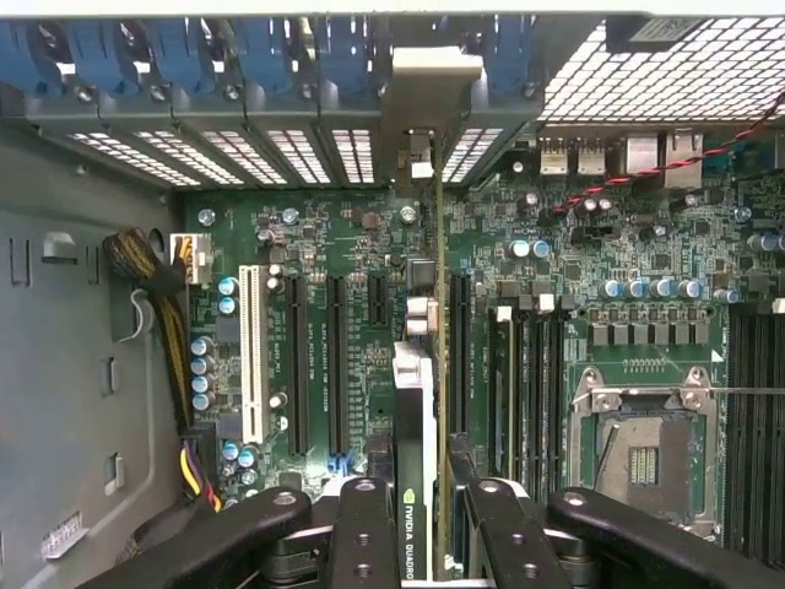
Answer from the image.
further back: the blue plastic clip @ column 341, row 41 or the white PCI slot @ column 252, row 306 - The white PCI slot.
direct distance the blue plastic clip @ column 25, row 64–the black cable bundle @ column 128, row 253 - 7 centimeters.
